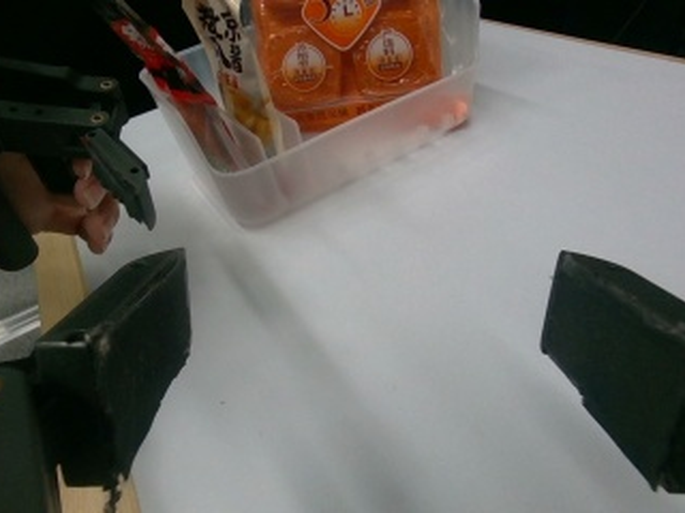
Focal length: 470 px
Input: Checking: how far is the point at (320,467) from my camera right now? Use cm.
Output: The point at (320,467) sits about 19.6 centimeters away.
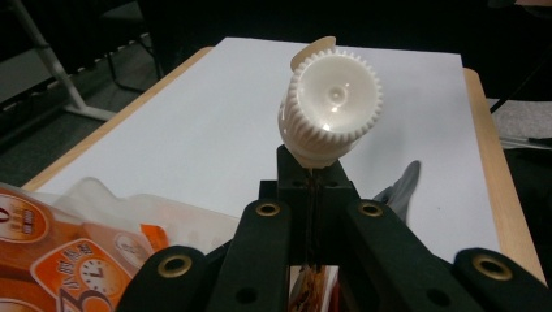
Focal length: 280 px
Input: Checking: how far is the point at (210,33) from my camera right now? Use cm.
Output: The point at (210,33) sits about 141.1 centimeters away.
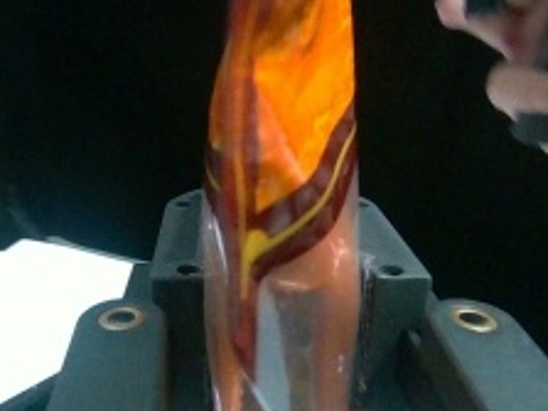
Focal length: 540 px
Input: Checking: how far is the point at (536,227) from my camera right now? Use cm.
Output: The point at (536,227) sits about 110.2 centimeters away.
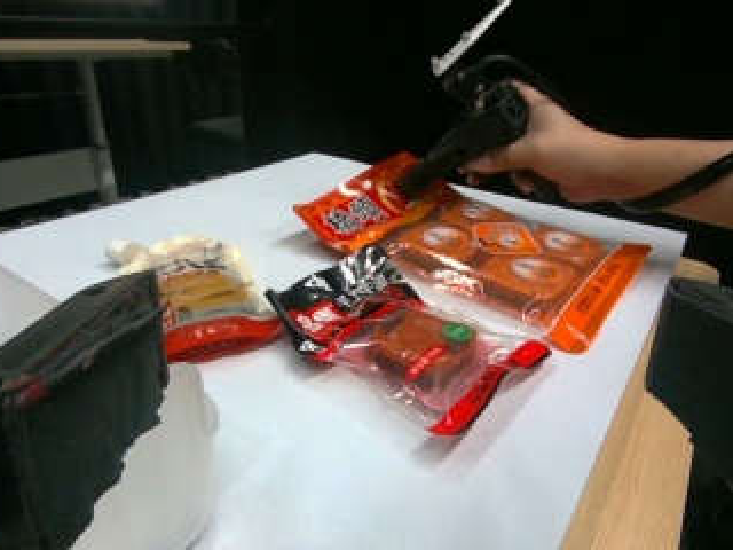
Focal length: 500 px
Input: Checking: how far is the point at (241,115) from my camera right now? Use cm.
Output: The point at (241,115) sits about 157.8 centimeters away.
